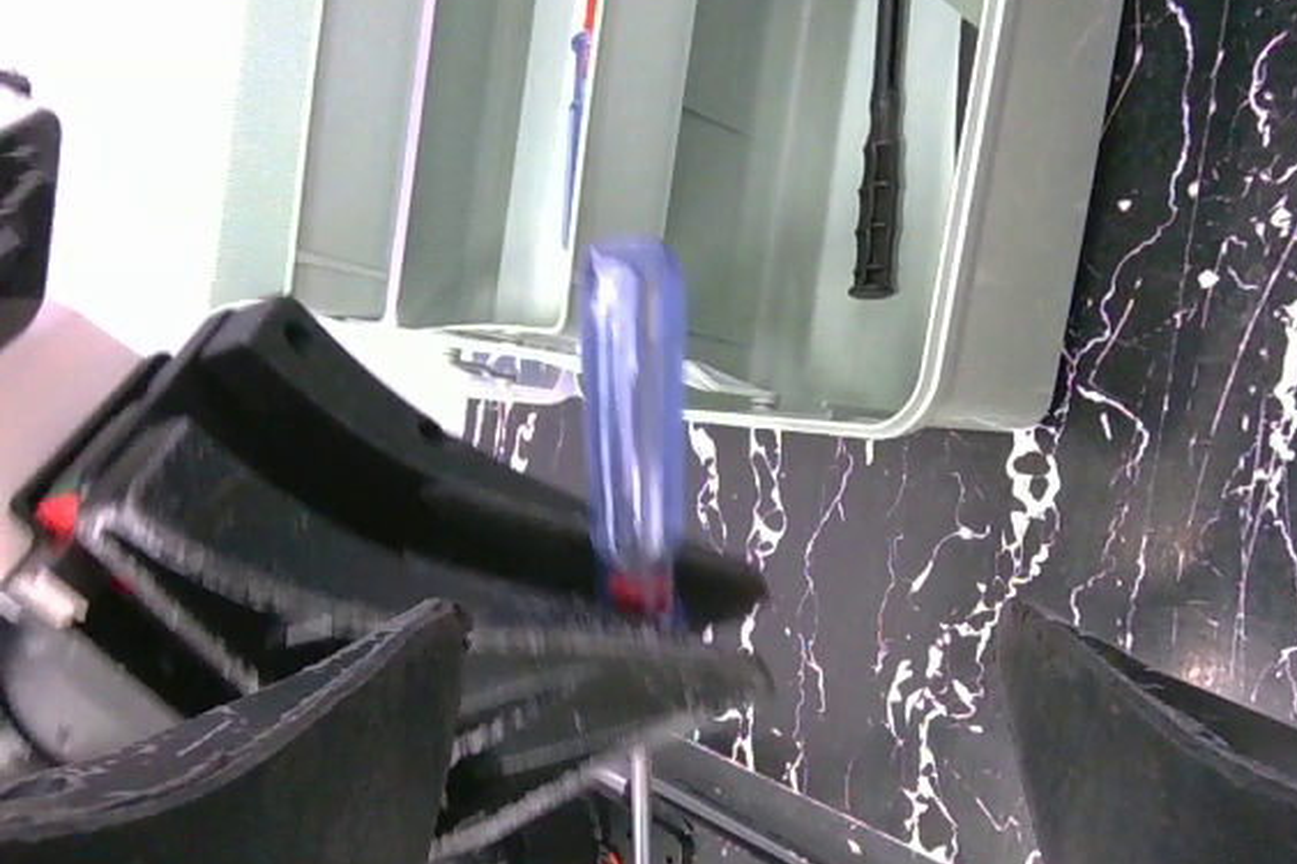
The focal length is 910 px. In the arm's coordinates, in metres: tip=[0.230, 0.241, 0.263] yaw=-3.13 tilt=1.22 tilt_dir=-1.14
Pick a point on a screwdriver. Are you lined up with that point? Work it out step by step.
Screwdriver: pixel (630, 422)
Going straight down, the gripper lands at: (1277, 638)
Offset right in the picture ≈ -0.019 m
Offset up in the picture ≈ 0.037 m
Picture right, in the arm's axes = (cos(yaw), sin(yaw)) = (cos(-3.13), sin(-3.13)) = (-1.000, -0.012)
Picture up, in the arm's axes = (-sin(yaw), cos(yaw)) = (0.012, -1.000)
Move = offset right * picture right + offset up * picture up = -0.019 * (-1.000, -0.012) + 0.037 * (0.012, -1.000) = (0.019, -0.037) m
Target = tip + move = (0.230, 0.241) + (0.019, -0.037) = (0.249, 0.204) m
Distance to move = sqrt(0.019^2 + (-0.037)^2) = 0.042 m
Lined up (within 0.02 m)? 0.042 >= 0.02, so no
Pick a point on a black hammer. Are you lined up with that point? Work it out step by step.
Black hammer: pixel (883, 137)
Going straight down, the gripper lands at: (1277, 638)
Offset right in the picture ≈ -0.140 m
Offset up in the picture ≈ 0.242 m
Picture right, in the arm's axes = (cos(yaw), sin(yaw)) = (cos(-3.13), sin(-3.13)) = (-1.000, -0.012)
Picture up, in the arm's axes = (-sin(yaw), cos(yaw)) = (0.012, -1.000)
Move = offset right * picture right + offset up * picture up = -0.140 * (-1.000, -0.012) + 0.242 * (0.012, -1.000) = (0.143, -0.240) m
Target = tip + move = (0.230, 0.241) + (0.143, -0.240) = (0.373, 0.001) m
Distance to move = sqrt(0.143^2 + (-0.240)^2) = 0.279 m
Lined up (within 0.02 m)? 0.279 >= 0.02, so no
